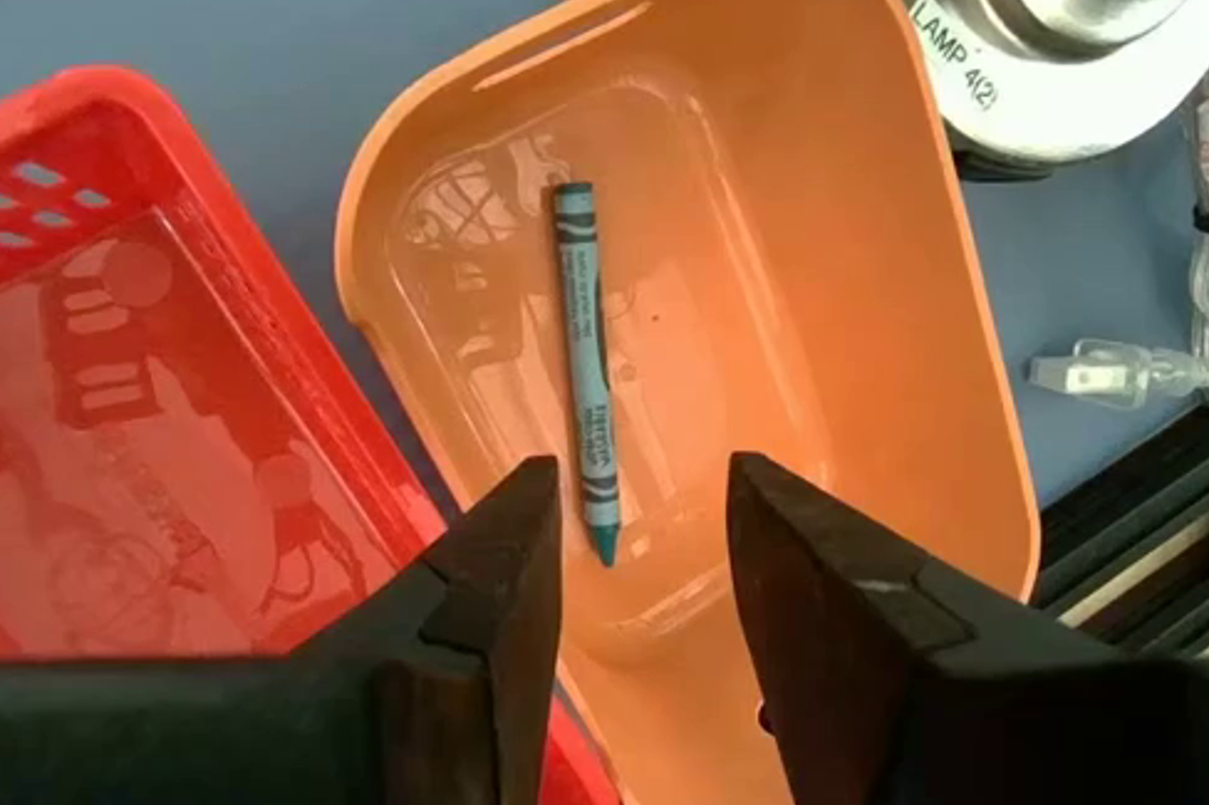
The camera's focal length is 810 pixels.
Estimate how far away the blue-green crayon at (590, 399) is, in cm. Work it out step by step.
Actual size ≈ 8.9 cm
Edge pixels: (571, 183), (606, 563)
Size in pixels = sqrt((606 - 571)^2 + (563 - 183)^2) = 382 px
Depth = focal length * actual size / size in pixels = 810 * 8.9 / 382 = 18.9 cm
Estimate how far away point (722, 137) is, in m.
0.183
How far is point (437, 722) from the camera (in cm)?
4.6
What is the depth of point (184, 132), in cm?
10.2
